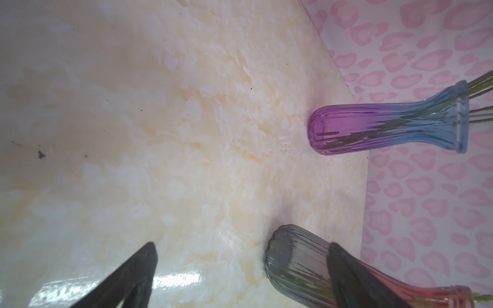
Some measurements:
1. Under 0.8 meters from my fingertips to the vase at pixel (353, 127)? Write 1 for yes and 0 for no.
1
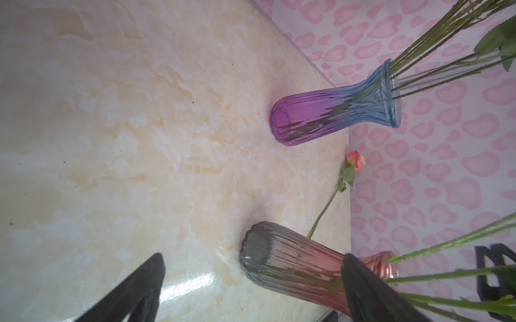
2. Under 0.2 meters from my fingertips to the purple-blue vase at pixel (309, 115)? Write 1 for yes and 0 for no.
0
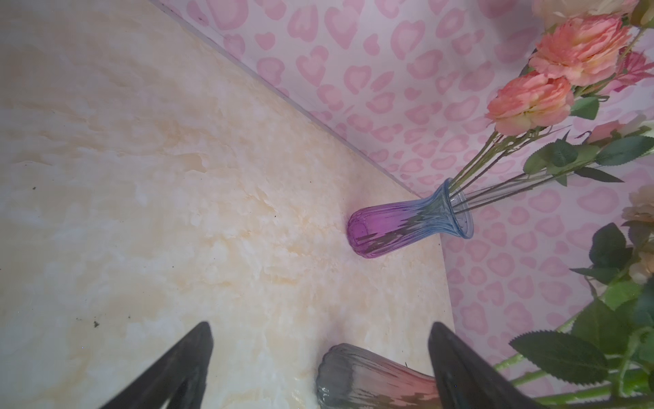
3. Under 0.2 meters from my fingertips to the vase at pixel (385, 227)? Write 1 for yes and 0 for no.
0
